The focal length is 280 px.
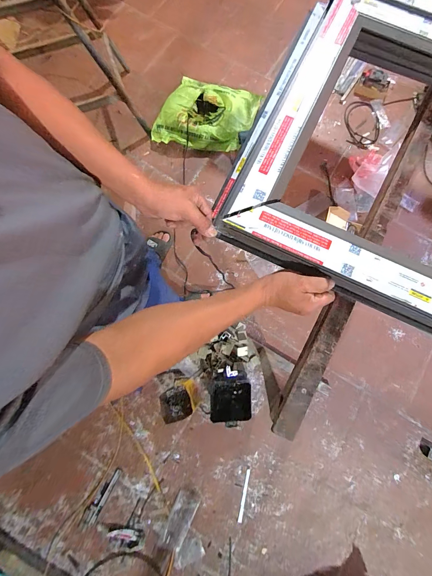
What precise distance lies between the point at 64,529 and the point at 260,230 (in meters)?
1.536

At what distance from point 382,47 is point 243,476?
1476mm

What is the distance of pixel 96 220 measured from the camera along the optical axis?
1.246 ft

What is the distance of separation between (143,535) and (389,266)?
1.471m

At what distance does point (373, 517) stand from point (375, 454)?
0.737 feet

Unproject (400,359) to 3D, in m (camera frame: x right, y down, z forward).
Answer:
(0.857, 0.312, 1.235)

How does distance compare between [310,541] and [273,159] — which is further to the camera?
[310,541]

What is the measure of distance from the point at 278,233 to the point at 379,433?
1225mm

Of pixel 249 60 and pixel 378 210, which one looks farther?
pixel 249 60

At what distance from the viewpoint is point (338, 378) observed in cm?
128.0

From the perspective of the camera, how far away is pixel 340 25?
1.445 ft

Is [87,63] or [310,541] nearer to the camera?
[310,541]

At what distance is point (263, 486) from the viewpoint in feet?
4.187

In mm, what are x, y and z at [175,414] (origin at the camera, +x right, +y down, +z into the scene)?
(-132, 476, 1253)

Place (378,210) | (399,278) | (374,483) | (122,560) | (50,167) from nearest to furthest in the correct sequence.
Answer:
1. (50,167)
2. (399,278)
3. (378,210)
4. (374,483)
5. (122,560)

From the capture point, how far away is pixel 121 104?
4.741 ft

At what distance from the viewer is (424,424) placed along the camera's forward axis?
1.200 metres

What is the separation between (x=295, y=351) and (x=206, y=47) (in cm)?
172.1

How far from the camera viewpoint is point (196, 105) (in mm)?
1344

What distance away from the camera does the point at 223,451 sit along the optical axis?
132.1 cm

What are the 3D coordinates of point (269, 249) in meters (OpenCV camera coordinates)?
(0.097, -0.071, 0.465)

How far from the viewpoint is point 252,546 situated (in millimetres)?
1256

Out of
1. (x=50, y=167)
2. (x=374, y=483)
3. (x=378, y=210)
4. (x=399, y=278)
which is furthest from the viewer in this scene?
(x=374, y=483)
